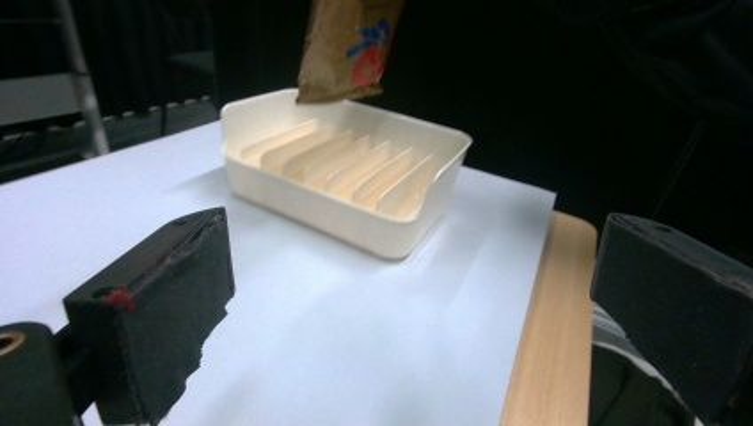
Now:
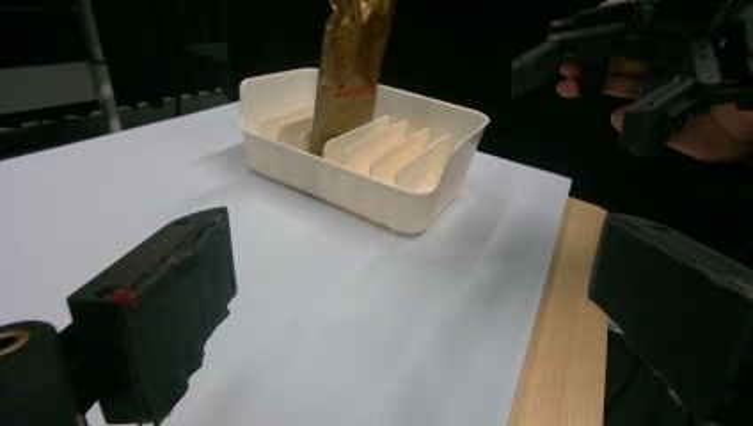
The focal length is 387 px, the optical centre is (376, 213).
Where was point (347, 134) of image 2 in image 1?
[329, 158]
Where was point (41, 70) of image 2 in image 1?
[22, 83]
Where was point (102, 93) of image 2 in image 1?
[85, 105]
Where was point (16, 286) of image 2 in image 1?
out of view
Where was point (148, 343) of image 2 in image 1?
on the gripper
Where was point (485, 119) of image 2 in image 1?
[468, 141]
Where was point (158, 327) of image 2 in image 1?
on the gripper
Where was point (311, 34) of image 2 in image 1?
[297, 44]
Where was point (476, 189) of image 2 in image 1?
[461, 206]
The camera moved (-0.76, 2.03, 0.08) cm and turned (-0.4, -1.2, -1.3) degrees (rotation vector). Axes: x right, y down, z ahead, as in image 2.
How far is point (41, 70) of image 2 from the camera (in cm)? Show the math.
In image 1: (22, 83)
Lens distortion: small
With the camera's turn undone = (22, 83) rotated by (0.4, 1.2, 1.3) degrees = (39, 75)
Disparity in y = 75 − 70 = 5 px, too small to triangulate
Estimated depth ≈ 143.0 cm
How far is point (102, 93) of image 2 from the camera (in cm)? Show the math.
In image 1: (85, 105)
Lens distortion: small
With the camera's turn undone = (85, 105) rotated by (0.4, 1.2, 1.3) degrees = (99, 97)
Disparity in y = 97 − 93 = 4 px, too small to triangulate
Estimated depth ≈ 160.3 cm
